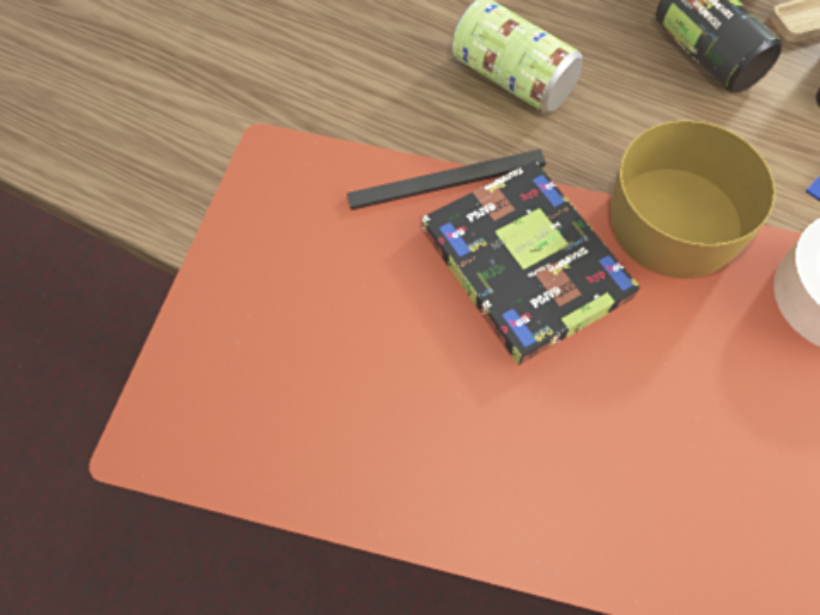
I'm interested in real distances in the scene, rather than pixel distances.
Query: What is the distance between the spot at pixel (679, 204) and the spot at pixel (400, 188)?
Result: 10.4 inches.
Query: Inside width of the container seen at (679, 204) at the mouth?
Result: 5.1 inches.
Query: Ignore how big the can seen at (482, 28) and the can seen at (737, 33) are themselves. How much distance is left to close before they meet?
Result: 4.5 inches.
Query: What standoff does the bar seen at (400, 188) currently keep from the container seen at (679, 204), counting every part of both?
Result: 2.9 inches.
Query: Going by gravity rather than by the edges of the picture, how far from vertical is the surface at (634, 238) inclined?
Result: 4°.
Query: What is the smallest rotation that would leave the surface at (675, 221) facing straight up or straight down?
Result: 0°.
